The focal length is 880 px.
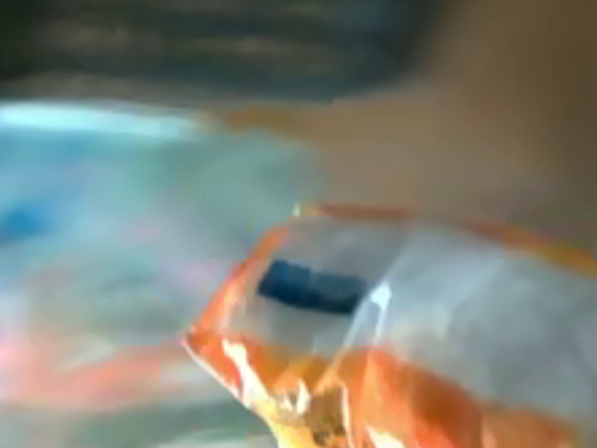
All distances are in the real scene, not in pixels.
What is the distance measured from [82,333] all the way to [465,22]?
2.337ft

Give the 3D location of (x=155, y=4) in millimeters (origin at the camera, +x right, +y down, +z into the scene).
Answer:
(-75, -121, 511)

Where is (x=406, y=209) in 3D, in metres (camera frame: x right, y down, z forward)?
(0.076, -0.010, 0.602)

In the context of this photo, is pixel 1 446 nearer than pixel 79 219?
No

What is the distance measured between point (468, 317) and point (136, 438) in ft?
3.83

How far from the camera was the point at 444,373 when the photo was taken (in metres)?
0.08

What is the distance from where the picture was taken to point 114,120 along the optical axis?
3.158 ft

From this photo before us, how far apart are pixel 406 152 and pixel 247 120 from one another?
386 mm

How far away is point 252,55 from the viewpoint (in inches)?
21.45

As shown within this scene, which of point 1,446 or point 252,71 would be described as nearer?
point 252,71

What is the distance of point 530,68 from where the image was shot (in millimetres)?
436

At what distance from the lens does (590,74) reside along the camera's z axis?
378 millimetres

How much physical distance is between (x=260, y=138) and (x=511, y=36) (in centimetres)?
54.4

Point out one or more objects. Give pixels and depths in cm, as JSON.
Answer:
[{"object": "packet", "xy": [449, 403], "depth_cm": 7.6}]

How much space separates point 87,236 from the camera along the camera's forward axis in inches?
40.40

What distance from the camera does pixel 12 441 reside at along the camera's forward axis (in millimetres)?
1174

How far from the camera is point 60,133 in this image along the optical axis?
0.96m

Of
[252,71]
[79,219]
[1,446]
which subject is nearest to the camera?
[252,71]
